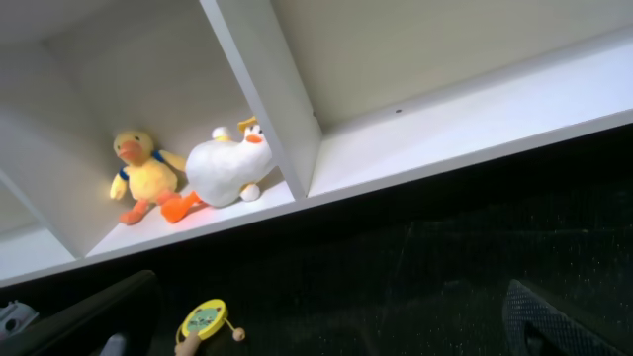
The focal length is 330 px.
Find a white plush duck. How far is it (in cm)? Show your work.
Location: (229, 164)
Edge pixels: (204, 142), (223, 205)
Apparent span = √((223 - 204)² + (205 - 142)²) = 66 px
Physical span ≈ 7.3 cm
Distance from the camera = focal length · physical span / apparent span = 330 · 7.3 / 66 = 36.5 cm
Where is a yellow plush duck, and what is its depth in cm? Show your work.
Location: (152, 179)
Edge pixels: (144, 214), (151, 138)
Apparent span = √((151 - 144)² + (214 - 138)²) = 76 px
Physical span ≈ 10.8 cm
Distance from the camera = focal length · physical span / apparent span = 330 · 10.8 / 76 = 46.9 cm
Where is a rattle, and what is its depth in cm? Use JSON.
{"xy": [205, 320], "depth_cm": 33.8}
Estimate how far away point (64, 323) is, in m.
0.060
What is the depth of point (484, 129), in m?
0.309
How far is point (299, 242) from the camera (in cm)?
42.0
